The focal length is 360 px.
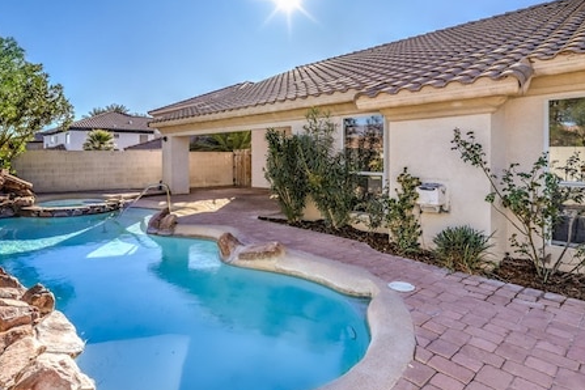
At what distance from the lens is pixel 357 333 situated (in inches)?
262

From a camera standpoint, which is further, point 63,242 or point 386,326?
point 63,242

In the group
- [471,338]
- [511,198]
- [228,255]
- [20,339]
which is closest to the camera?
[20,339]

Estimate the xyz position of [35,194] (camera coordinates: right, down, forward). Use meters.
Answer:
(-16.25, -0.04, 21.52)

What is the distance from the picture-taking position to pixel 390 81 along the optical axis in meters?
9.90

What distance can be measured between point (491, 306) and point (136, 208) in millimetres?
15692

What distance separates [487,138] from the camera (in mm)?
8154

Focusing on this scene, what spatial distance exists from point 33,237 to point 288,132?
39.2 ft

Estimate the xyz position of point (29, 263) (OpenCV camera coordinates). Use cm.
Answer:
(-798, 207, 1045)

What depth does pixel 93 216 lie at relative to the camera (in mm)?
16474

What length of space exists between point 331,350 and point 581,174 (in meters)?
5.90

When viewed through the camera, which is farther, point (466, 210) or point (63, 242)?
point (63, 242)

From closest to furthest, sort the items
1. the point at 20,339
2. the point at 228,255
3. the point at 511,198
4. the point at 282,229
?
the point at 20,339 → the point at 511,198 → the point at 228,255 → the point at 282,229

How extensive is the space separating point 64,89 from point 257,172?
13.6m

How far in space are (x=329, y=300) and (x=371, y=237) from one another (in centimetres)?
352

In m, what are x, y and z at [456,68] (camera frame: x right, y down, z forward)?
(3.93, -3.10, 9.08)

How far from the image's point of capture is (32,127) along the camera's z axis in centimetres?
2033

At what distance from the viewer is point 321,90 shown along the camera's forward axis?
39.1 feet

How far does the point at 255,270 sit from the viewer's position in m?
9.59

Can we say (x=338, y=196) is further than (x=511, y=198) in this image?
Yes

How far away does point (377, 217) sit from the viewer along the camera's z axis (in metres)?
10.8

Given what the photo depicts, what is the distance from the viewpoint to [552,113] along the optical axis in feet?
26.2

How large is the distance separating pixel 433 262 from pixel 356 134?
4.68 m
